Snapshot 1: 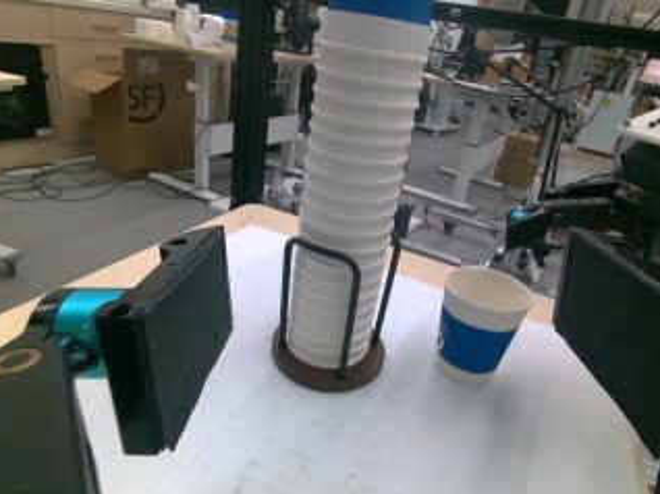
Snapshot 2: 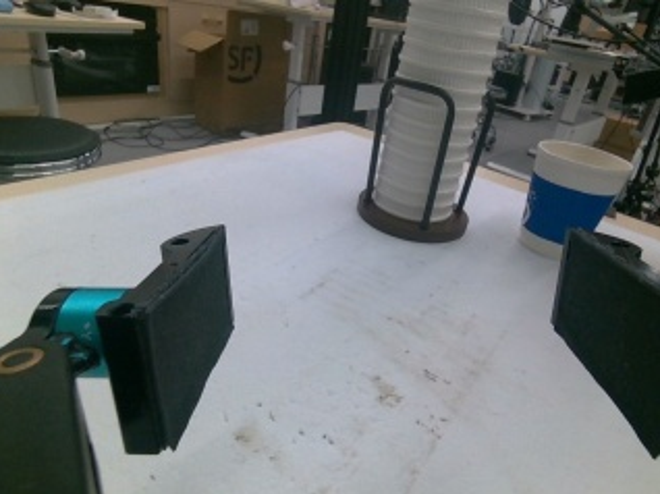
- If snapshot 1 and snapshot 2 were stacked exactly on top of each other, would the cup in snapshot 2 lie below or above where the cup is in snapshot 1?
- Above
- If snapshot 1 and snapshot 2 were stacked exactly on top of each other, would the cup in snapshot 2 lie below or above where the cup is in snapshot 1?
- Above
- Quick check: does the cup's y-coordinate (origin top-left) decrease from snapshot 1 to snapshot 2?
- Yes
